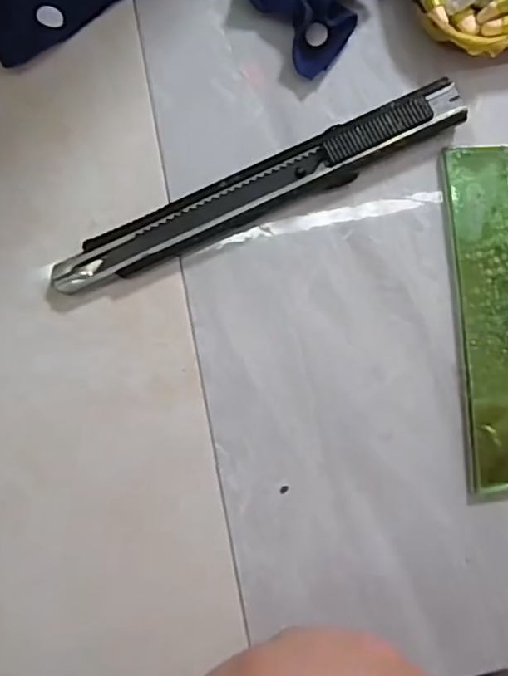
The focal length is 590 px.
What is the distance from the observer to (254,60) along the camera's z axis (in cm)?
18.2

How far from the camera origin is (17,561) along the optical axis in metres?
0.200

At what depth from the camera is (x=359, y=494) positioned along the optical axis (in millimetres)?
189

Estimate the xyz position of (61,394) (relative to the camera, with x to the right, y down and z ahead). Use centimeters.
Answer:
(-5.8, 1.5, 19.4)

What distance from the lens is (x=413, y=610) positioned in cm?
18.9

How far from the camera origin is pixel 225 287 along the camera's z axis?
0.186 m

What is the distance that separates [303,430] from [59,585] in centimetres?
8.5

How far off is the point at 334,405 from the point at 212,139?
0.092m

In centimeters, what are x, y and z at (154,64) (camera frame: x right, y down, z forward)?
(-3.2, -8.9, 18.5)

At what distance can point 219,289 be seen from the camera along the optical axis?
0.186 m

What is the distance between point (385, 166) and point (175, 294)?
7.8cm

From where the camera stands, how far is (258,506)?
190mm

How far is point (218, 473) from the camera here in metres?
0.191

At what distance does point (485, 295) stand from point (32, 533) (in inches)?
6.09

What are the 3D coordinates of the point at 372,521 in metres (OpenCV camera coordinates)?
(0.037, 0.054, 0.189)

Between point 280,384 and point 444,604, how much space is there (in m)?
0.081

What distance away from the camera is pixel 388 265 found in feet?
0.602

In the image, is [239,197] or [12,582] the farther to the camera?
[12,582]

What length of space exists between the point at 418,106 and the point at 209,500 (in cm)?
13.5

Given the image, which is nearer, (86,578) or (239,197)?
(239,197)
